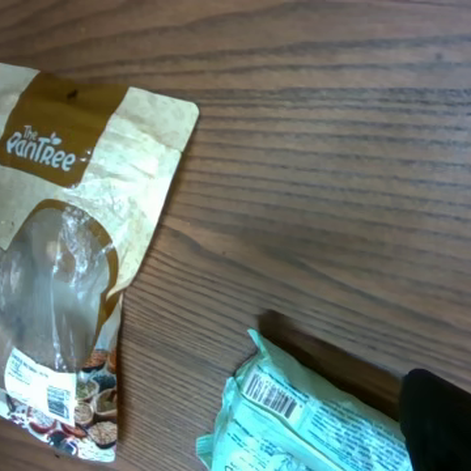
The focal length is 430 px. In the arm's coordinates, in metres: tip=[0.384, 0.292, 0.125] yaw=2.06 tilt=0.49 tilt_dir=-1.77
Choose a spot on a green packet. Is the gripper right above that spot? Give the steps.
Green packet: at (295, 425)
Where the gripper would land: (296, 274)
Gap right in the image ≈ 0.005 m
Gap up in the image ≈ -0.069 m
Image right, in the arm's axes = (cos(yaw), sin(yaw)) = (cos(2.06), sin(2.06)) = (-0.470, 0.883)
Image up, in the arm's axes = (-sin(yaw), cos(yaw)) = (-0.883, -0.470)
Move = gap right × image right + gap up × image up = 0.005 × (-0.470, 0.883) + (-0.069) × (-0.883, -0.470) = (0.059, 0.037) m
Goal = tip + move = (0.384, 0.292) + (0.059, 0.037) = (0.443, 0.329) m
Length of the move = √(0.059² + 0.037²) = 0.070 m
Lined up (within 0.02 m)? 0.070 ≥ 0.02, so no
